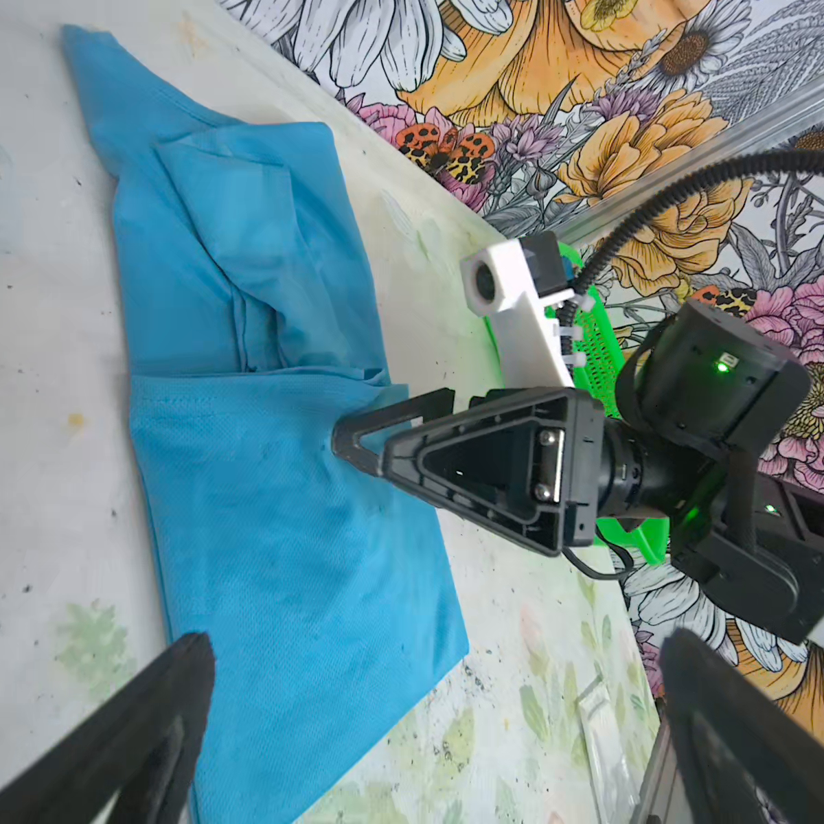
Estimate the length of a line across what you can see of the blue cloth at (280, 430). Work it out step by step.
Actual size: about 35.7 cm
Endpoints: (226, 117), (340, 775)
Size in the image = sqrt((340 - 226)^2 + (775 - 117)^2) = 668 px
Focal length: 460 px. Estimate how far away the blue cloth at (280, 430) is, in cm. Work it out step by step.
Depth = focal length * actual size / size in the image = 460 * 35.7 / 668 = 24.6 cm
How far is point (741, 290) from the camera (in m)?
0.69
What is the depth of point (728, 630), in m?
0.67
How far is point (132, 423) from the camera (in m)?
0.20
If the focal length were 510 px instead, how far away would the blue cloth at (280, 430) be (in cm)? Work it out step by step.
Depth = focal length * actual size / size in the image = 510 * 35.7 / 668 = 27.3 cm
